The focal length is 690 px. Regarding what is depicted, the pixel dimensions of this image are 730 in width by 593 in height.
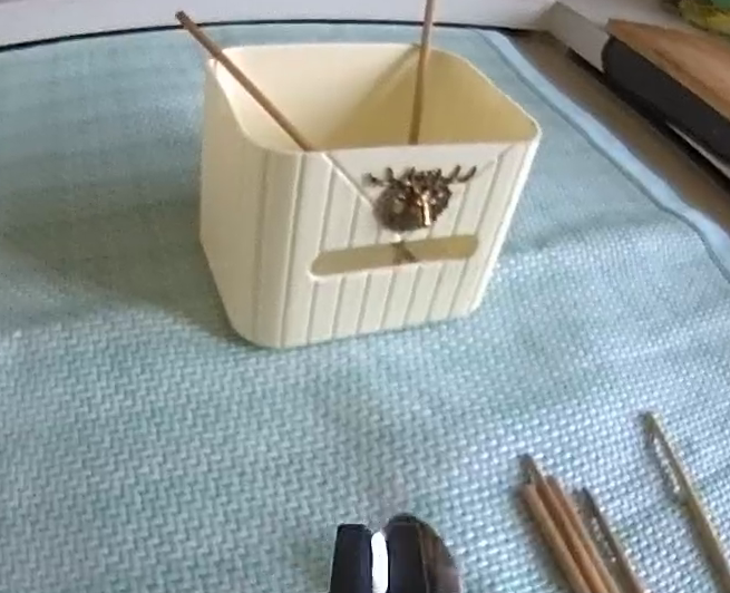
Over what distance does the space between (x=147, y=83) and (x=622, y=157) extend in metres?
0.457

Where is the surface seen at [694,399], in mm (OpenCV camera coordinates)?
(214, 63, 407)

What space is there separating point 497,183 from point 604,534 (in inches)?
7.43

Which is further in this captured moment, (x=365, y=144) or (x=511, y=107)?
(x=365, y=144)

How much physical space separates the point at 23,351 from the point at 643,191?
527mm

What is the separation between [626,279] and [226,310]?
11.44 inches

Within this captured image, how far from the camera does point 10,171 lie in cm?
46.9

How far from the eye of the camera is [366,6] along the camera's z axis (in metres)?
0.750

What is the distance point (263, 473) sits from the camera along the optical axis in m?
0.320

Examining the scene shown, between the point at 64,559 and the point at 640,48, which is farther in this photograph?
the point at 640,48

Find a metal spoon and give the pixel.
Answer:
(438, 571)

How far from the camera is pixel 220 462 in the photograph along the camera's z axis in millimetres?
319

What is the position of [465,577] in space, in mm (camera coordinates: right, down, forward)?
(46, 127, 292)

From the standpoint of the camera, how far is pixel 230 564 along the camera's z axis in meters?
0.280

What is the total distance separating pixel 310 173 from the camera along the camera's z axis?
303 millimetres

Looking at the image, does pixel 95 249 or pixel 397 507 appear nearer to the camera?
pixel 397 507

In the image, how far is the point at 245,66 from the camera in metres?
0.375

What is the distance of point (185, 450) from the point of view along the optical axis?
1.052 ft

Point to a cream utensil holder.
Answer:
(369, 223)
